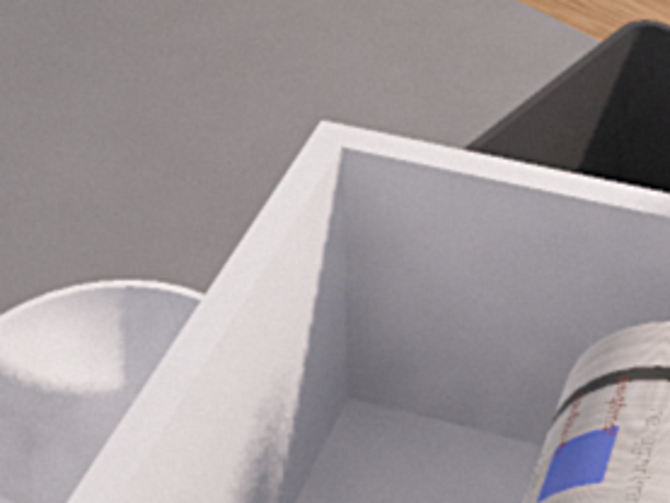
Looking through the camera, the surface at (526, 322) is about 47 cm away.
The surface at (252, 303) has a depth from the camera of 40 cm.
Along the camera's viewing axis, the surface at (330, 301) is 47 cm out.
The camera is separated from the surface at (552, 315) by 46 cm.
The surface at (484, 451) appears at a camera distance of 50 cm.
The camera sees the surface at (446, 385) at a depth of 50 cm.
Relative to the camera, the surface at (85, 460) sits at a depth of 50 cm.
